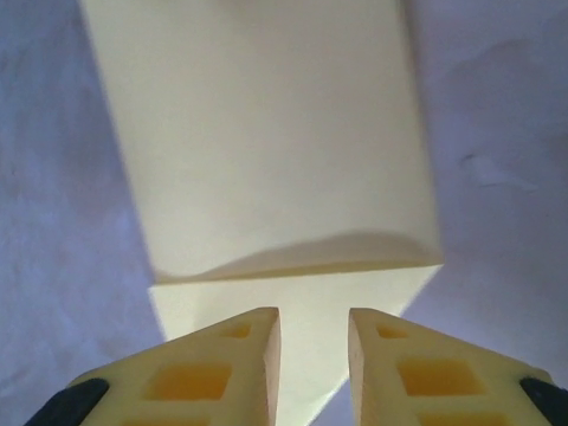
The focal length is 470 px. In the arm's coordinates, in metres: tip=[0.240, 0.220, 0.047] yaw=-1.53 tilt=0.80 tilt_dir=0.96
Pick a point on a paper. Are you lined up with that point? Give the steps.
Paper: pixel (250, 43)
Spot straight below the gripper: (405, 288)
Gap right in the image ≈ -0.052 m
Gap up in the image ≈ 0.072 m
Image right, in the arm's axes = (cos(yaw), sin(yaw)) = (cos(-1.53), sin(-1.53)) = (0.041, -0.999)
Image up, in the arm's axes = (-sin(yaw), cos(yaw)) = (0.999, 0.041)
Move = gap right × image right + gap up × image up = -0.052 × (0.041, -0.999) + 0.072 × (0.999, 0.041) = (0.070, 0.055) m
New position = tip + move = (0.240, 0.220) + (0.070, 0.055) = (0.310, 0.275) m
Distance to move = √(0.070² + 0.055²) = 0.089 m
Lined up (within 0.02 m)? 0.089 ≥ 0.02, so no
